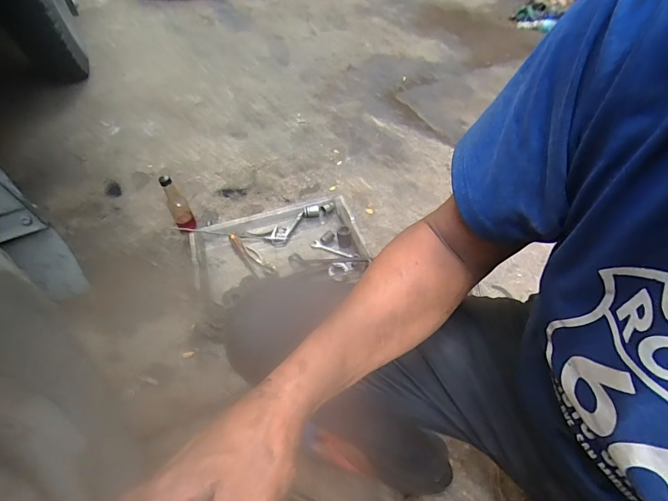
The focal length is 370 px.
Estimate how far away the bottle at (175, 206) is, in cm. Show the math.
Edge pixels: (164, 175), (189, 230)
True size across the view: about 17.5 cm
Size in the image = sqrt((189 - 164)^2 + (230 - 175)^2) = 60 px
Depth = focal length * true size / size in the image = 370 * 17.5 / 60 = 107.9 cm
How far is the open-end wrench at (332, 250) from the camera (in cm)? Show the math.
Edge pixels: (311, 243), (359, 257)
True size across the view: about 13.9 cm
Size in the image = sqrt((359 - 311)^2 + (257 - 243)^2) = 50 px
Depth = focal length * true size / size in the image = 370 * 13.9 / 50 = 102.9 cm
